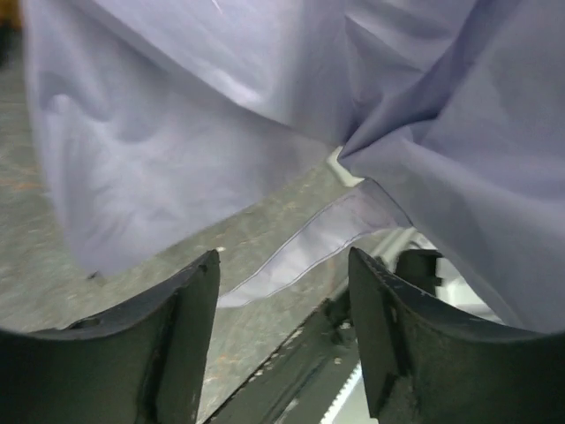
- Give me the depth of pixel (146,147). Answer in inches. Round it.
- 6in
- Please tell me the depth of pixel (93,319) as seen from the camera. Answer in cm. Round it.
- 8cm
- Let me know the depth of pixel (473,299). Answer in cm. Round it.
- 46cm
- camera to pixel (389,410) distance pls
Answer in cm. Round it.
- 9cm
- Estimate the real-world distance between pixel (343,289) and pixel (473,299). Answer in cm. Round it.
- 19cm
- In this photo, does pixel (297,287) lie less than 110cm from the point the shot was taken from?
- yes
